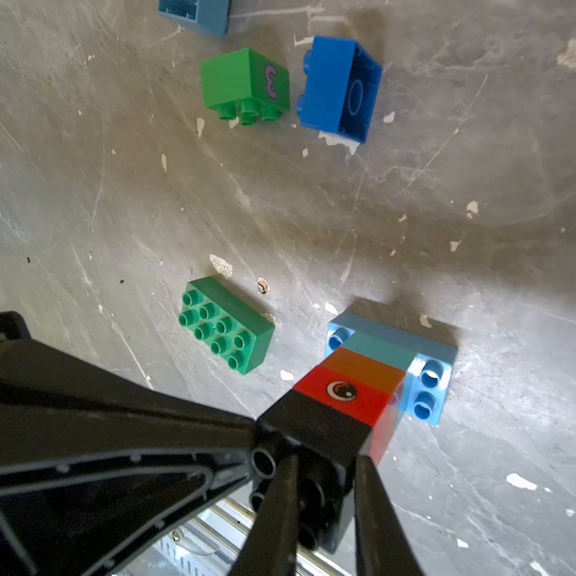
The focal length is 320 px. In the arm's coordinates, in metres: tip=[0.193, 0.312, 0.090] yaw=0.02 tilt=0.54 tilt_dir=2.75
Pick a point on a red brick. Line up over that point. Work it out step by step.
Red brick: pixel (343, 395)
Where the gripper would land: (322, 474)
Offset right in the image ~ -0.002 m
Offset up in the image ~ 0.014 m
Image right, in the arm's axes = (cos(yaw), sin(yaw)) = (cos(0.02), sin(0.02)) = (1.000, 0.020)
Image up, in the arm's axes = (-sin(yaw), cos(yaw)) = (-0.020, 1.000)
Move = offset right * image right + offset up * image up = -0.002 * (1.000, 0.020) + 0.014 * (-0.020, 1.000) = (-0.002, 0.014) m
Target = tip + move = (0.193, 0.312) + (-0.002, 0.014) = (0.191, 0.326) m
Distance to move = sqrt((-0.002)**2 + 0.014**2) = 0.014 m
Already lined up (within 0.02 m)? 0.014 < 0.02, so yes
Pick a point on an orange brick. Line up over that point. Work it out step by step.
Orange brick: pixel (368, 371)
Where the gripper would land: (322, 474)
Offset right in the image ~ -0.001 m
Offset up in the image ~ 0.013 m
Image right, in the arm's axes = (cos(yaw), sin(yaw)) = (cos(0.02), sin(0.02)) = (1.000, 0.020)
Image up, in the arm's axes = (-sin(yaw), cos(yaw)) = (-0.020, 1.000)
Move = offset right * image right + offset up * image up = -0.001 * (1.000, 0.020) + 0.013 * (-0.020, 1.000) = (-0.001, 0.013) m
Target = tip + move = (0.193, 0.312) + (-0.001, 0.013) = (0.192, 0.325) m
Distance to move = sqrt((-0.001)**2 + 0.013**2) = 0.013 m
Already lined up (within 0.02 m)? 0.013 < 0.02, so yes
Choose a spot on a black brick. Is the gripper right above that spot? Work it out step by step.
Black brick: pixel (317, 429)
Where the gripper would land: (322, 474)
Offset right in the image ~ -0.001 m
Offset up in the image ~ 0.015 m
Image right, in the arm's axes = (cos(yaw), sin(yaw)) = (cos(0.02), sin(0.02)) = (1.000, 0.020)
Image up, in the arm's axes = (-sin(yaw), cos(yaw)) = (-0.020, 1.000)
Move = offset right * image right + offset up * image up = -0.001 * (1.000, 0.020) + 0.015 * (-0.020, 1.000) = (-0.001, 0.015) m
Target = tip + move = (0.193, 0.312) + (-0.001, 0.015) = (0.192, 0.327) m
Distance to move = sqrt((-0.001)**2 + 0.015**2) = 0.015 m
Lined up (within 0.02 m)? 0.015 < 0.02, so yes
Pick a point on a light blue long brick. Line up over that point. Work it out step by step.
Light blue long brick: pixel (431, 384)
Where the gripper would land: (322, 474)
Offset right in the image ~ 0.018 m
Offset up in the image ~ -0.001 m
Image right, in the arm's axes = (cos(yaw), sin(yaw)) = (cos(0.02), sin(0.02)) = (1.000, 0.020)
Image up, in the arm's axes = (-sin(yaw), cos(yaw)) = (-0.020, 1.000)
Move = offset right * image right + offset up * image up = 0.018 * (1.000, 0.020) + (-0.001) * (-0.020, 1.000) = (0.018, -0.001) m
Target = tip + move = (0.193, 0.312) + (0.018, -0.001) = (0.211, 0.311) m
Distance to move = sqrt(0.018**2 + (-0.001)**2) = 0.018 m
Already lined up (within 0.02 m)? 0.018 < 0.02, so yes
